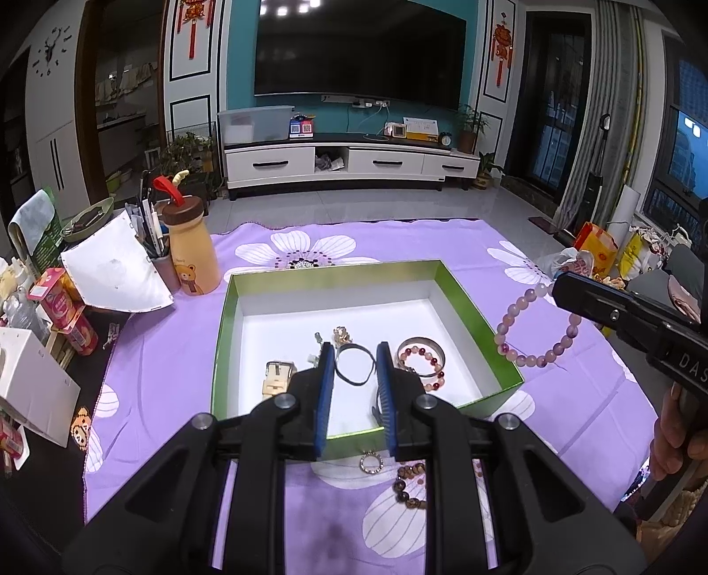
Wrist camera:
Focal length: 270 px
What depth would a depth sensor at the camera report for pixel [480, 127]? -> About 2.04 m
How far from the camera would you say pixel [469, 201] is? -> About 2.06 m
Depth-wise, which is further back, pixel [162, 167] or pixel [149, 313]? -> Pixel [162, 167]
